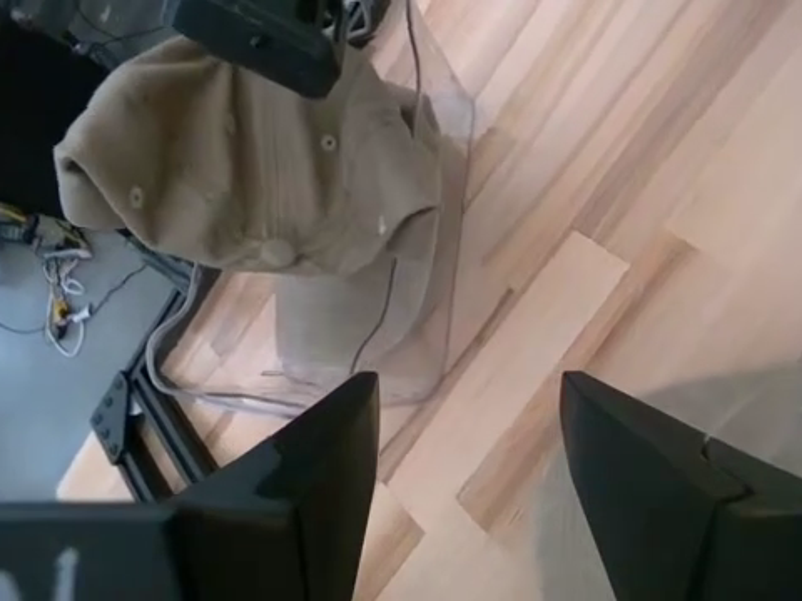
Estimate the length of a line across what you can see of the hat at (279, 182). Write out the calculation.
Actual size: about 21.6 cm
Edges: (117, 68), (440, 295)
Apparent size = sqrt((440 - 117)^2 + (295 - 68)^2) = 395 px
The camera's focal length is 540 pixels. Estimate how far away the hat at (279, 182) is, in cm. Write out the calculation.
Distance = focal length * actual size / apparent size = 540 * 21.6 / 395 = 29.5 cm
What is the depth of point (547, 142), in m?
0.34
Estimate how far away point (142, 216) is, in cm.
23.4
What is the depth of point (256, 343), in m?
0.44
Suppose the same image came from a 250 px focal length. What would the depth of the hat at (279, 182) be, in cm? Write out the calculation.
Distance = focal length * actual size / apparent size = 250 * 21.6 / 395 = 13.7 cm
